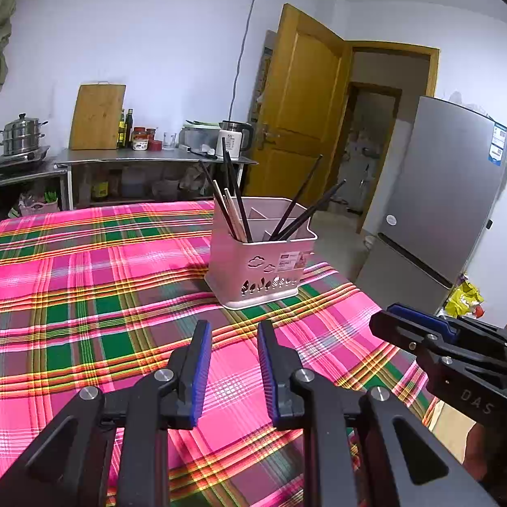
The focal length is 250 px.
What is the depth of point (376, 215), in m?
2.791
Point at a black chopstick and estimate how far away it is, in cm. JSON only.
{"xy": [274, 236], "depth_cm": 36.0}
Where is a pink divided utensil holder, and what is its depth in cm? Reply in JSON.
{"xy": [247, 274], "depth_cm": 34.9}
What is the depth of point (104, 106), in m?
1.171
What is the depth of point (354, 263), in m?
2.240
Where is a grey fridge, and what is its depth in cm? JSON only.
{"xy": [421, 228], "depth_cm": 92.0}
